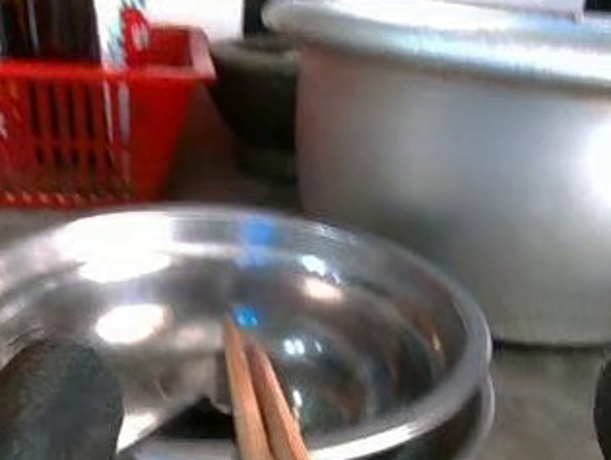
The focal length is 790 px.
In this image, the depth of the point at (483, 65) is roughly 27 centimetres.
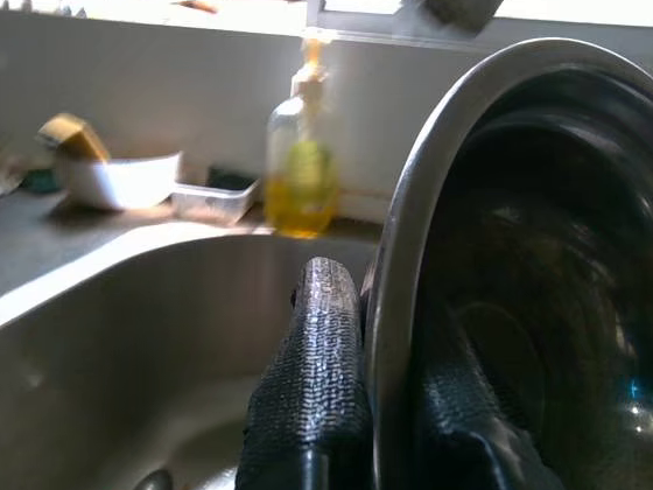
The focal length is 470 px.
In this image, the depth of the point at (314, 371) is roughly 6 centimetres.
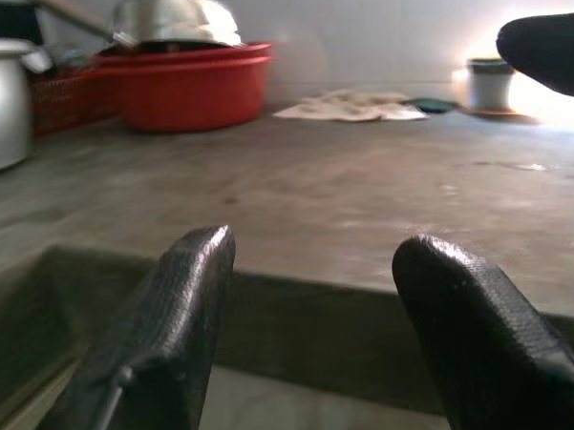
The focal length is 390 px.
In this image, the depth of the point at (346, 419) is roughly 24 centimetres.
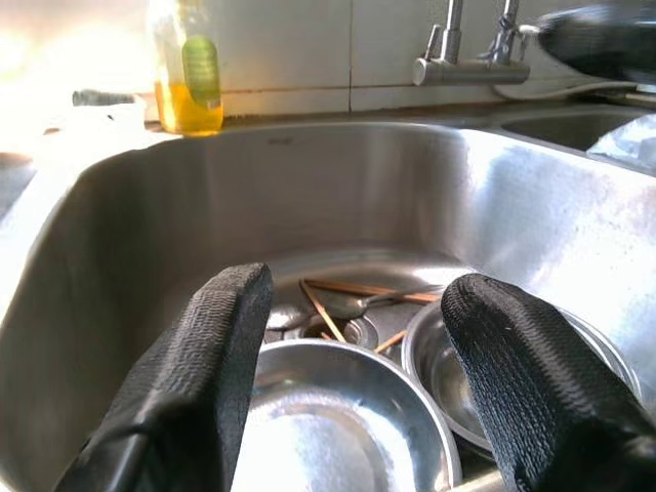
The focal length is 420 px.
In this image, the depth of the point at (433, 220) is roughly 55 centimetres.
